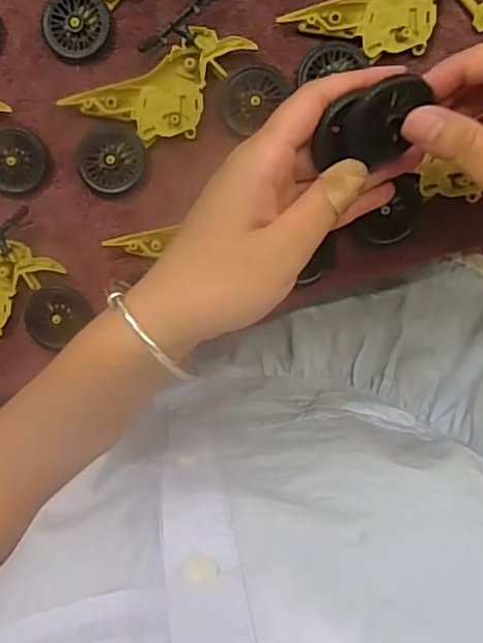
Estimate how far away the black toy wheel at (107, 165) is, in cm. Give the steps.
Edge pixels: (111, 125), (111, 197)
True span ≈ 4.0 cm
Span in pixels = 197 - 125 = 72 px
Focal length ≈ 590 px
Depth = focal length * true span / span in pixels = 590 * 4.0 / 72 = 32.8 cm
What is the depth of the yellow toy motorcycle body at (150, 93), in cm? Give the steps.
Edge pixels: (58, 103), (256, 46)
True span ≈ 11.2 cm
Span in pixels = sqrt((256 - 58)^2 + (103 - 46)^2) = 206 px
Depth = focal length * true span / span in pixels = 590 * 11.2 / 206 = 32.1 cm
